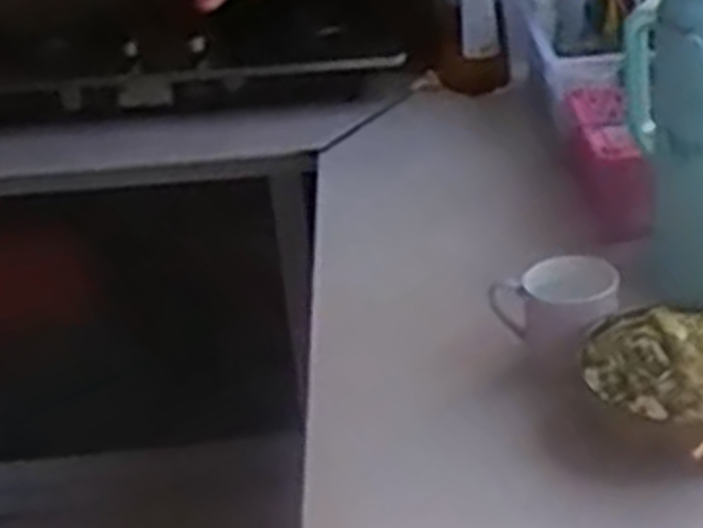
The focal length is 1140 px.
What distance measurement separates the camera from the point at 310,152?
1663 mm

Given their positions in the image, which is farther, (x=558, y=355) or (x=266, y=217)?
(x=266, y=217)

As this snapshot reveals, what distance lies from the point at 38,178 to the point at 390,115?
0.50 metres

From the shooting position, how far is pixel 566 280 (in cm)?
106.7

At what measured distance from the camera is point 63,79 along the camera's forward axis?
179.8 centimetres

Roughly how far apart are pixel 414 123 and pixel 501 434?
32.79 inches

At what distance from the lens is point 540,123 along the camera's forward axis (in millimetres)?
1722

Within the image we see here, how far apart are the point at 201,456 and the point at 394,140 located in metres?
0.64

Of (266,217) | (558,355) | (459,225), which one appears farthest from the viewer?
(266,217)

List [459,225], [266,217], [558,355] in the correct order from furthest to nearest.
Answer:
[266,217] → [459,225] → [558,355]

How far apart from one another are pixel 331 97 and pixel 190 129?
0.21 m

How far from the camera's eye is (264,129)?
67.98 inches

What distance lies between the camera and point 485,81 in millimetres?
1756

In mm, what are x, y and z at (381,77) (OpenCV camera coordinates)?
(48, -277, 1752)

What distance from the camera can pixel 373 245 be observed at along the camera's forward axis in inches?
65.15

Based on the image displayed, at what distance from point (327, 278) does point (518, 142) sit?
1.160 feet

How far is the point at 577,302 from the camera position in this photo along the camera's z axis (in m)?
1.03

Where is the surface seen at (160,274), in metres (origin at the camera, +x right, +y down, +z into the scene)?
(-0.304, 0.020, 1.963)

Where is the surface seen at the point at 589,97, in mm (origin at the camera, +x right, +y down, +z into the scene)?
(297, -209, 1416)

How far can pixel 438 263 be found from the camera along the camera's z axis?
1.65 m

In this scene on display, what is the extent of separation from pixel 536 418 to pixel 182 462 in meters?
1.07

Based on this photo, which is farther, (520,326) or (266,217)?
(266,217)
